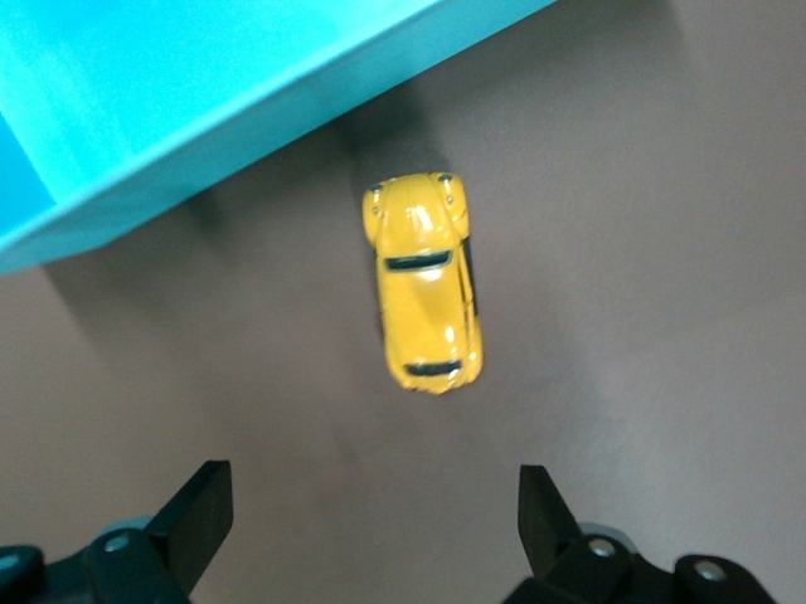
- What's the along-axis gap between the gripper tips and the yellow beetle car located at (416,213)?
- 0.060 m
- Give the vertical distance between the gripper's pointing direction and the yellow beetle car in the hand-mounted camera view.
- 0.099 m up
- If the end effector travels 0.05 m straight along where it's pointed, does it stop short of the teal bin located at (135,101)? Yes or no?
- yes
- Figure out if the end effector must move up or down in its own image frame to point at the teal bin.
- up
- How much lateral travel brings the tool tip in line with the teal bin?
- 0.123 m to the left
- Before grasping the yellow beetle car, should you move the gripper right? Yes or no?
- yes
